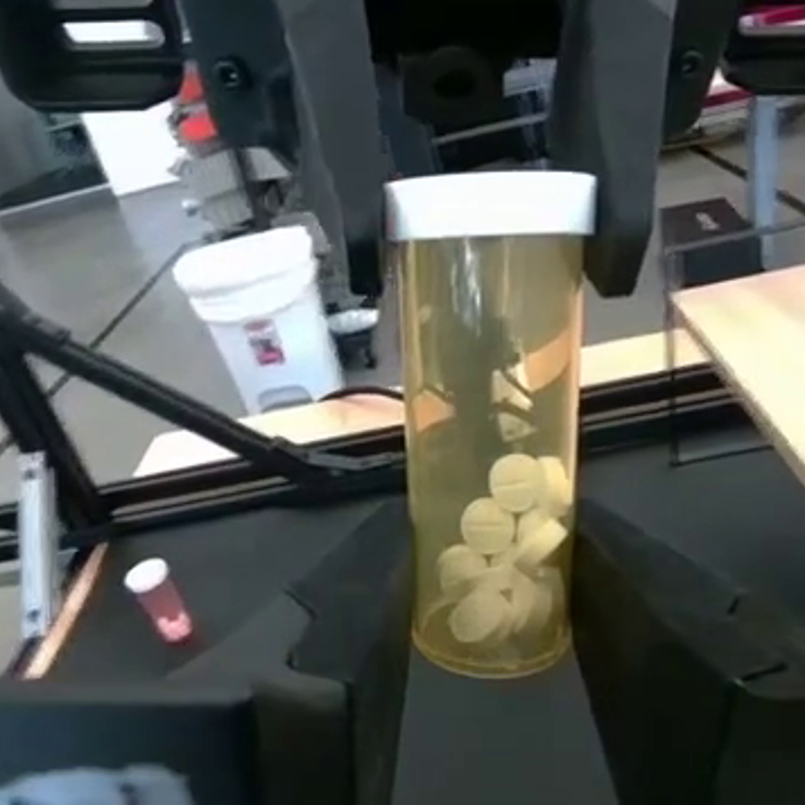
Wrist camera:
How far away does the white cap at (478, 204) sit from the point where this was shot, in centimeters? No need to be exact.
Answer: It's 8 cm away.
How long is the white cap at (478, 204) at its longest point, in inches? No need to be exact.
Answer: 1 in.
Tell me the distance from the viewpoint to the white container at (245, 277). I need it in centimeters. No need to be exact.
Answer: I'd say 232 cm.
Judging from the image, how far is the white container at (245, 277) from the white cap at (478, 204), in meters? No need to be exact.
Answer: Around 2.34 m, point to point.
